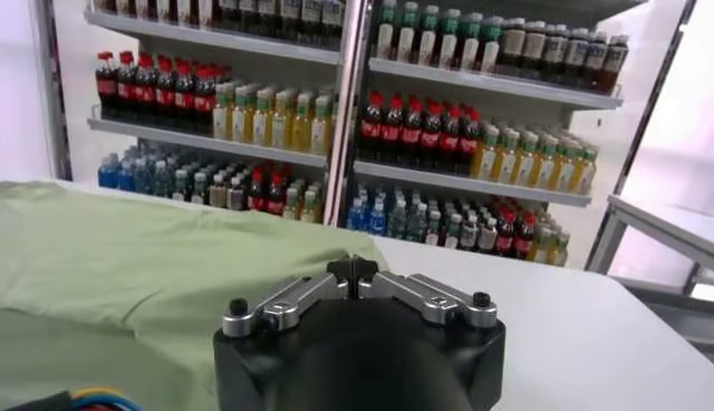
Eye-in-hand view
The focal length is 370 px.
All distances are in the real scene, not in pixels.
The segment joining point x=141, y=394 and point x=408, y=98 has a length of 1.47m.
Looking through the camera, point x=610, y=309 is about 0.47m away.
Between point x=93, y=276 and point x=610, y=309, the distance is 0.60m.
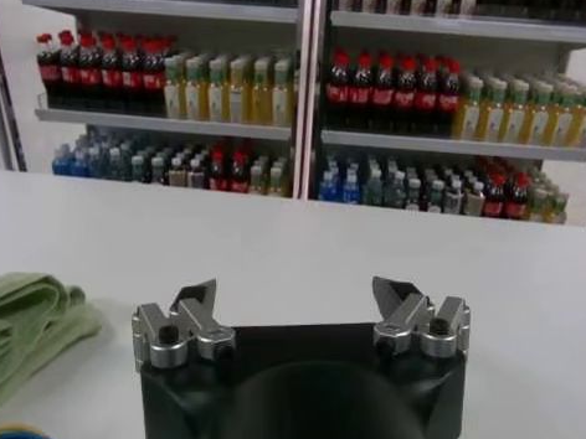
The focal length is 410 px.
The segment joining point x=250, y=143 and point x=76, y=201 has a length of 1.08m.
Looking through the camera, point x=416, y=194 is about 1.42m away.
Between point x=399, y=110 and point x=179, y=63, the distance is 0.75m.
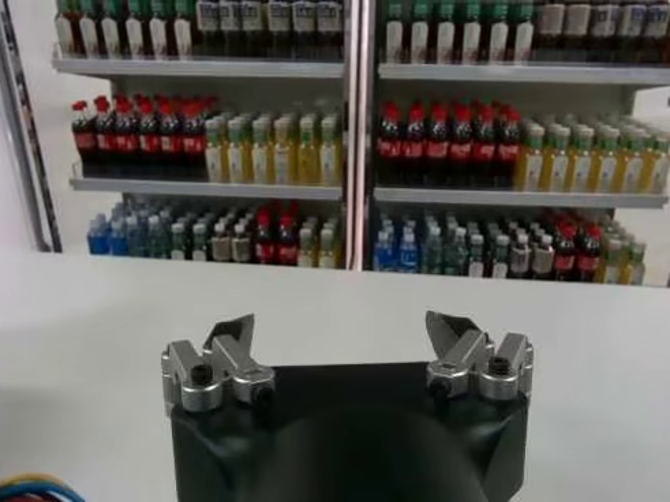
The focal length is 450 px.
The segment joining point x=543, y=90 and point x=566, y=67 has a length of 0.33m.
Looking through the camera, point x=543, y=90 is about 1.56m away.
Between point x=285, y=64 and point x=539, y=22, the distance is 0.73m.
